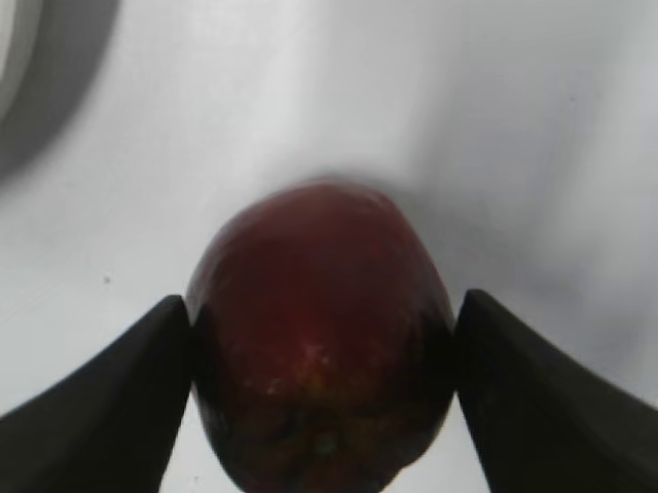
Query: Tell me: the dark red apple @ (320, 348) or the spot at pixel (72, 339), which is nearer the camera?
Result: the dark red apple @ (320, 348)
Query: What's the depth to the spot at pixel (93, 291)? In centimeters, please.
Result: approx. 19.2 cm
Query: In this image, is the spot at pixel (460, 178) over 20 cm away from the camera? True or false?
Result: false
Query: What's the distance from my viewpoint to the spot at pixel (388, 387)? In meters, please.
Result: approx. 0.097 m
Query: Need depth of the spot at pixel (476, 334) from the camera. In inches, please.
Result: approx. 4.1 in
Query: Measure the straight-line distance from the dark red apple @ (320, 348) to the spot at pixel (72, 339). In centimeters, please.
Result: approx. 14.8 cm
